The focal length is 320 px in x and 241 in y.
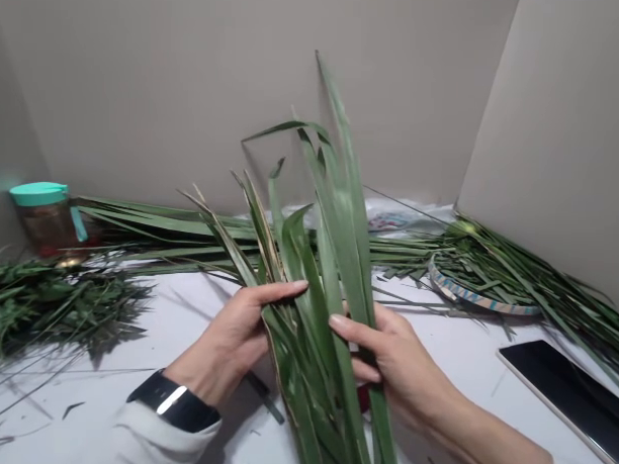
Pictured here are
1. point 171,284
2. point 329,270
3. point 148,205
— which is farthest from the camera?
point 148,205

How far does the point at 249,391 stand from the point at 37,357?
9.93 inches

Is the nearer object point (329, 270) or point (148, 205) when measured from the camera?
point (329, 270)

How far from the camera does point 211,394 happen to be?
11.13 inches

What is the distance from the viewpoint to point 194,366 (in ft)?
0.93

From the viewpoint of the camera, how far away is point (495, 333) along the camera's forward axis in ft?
1.49

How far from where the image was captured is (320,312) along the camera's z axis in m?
0.32

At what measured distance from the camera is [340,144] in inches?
15.74

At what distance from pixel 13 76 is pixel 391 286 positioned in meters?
0.73

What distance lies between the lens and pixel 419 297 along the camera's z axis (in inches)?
20.69

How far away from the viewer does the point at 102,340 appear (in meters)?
0.42

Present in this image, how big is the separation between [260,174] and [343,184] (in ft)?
0.82

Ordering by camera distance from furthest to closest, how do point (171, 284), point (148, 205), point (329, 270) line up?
point (148, 205)
point (171, 284)
point (329, 270)

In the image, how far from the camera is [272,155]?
55.8cm

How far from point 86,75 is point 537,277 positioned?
84.8 centimetres

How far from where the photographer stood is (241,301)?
31.3 cm

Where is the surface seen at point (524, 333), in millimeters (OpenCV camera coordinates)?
(291, 178, 456)

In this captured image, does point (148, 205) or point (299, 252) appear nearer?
point (299, 252)

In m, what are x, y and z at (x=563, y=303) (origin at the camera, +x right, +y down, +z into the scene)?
(0.339, 0.124, 0.436)

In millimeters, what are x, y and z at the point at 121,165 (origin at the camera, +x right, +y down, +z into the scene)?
(-357, -170, 606)

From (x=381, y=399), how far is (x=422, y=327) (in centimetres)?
19.5

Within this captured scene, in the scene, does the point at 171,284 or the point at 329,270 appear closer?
the point at 329,270

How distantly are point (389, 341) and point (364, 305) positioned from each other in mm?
49
